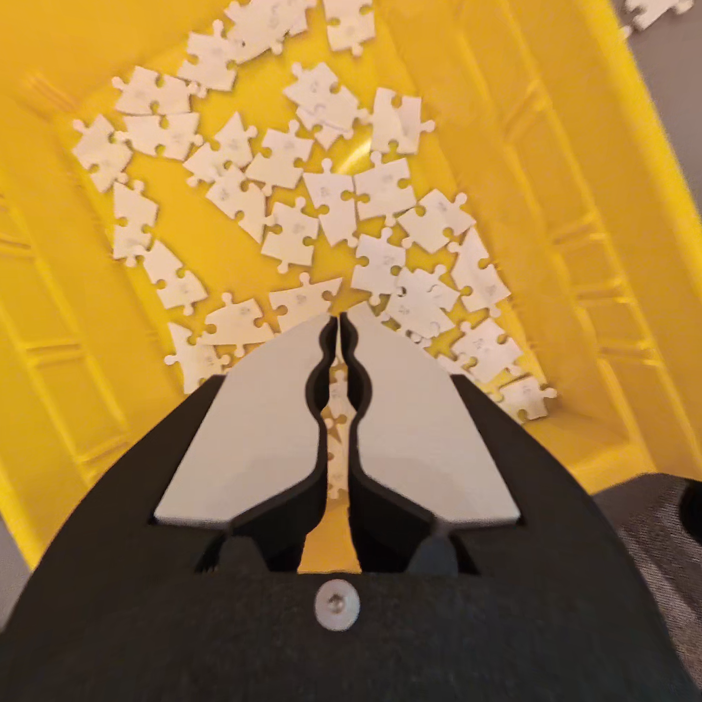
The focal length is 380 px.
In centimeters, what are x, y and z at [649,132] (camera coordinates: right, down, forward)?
(7.7, -5.6, 9.8)

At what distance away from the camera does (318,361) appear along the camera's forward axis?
0.325ft

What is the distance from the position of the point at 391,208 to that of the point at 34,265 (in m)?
0.16

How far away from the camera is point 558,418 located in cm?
19.4

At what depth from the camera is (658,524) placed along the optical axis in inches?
36.08

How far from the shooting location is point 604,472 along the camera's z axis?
158 millimetres

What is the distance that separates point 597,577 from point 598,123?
115 mm

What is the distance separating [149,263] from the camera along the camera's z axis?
0.660ft

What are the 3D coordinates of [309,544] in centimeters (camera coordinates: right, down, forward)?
(-2.1, 9.7, 19.1)

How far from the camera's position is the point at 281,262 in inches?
7.91

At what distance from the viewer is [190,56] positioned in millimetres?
193

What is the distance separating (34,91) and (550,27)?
22.7 centimetres

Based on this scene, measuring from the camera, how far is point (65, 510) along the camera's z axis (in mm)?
127

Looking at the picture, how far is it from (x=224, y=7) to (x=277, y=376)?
208 millimetres

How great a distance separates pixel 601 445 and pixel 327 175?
0.587 feet

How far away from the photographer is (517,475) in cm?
7.1

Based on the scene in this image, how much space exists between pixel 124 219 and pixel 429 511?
0.717 ft

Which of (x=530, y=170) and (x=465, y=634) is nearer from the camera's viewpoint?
(x=465, y=634)

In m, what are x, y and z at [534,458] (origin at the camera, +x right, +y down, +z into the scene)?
(0.035, 0.021, 0.074)
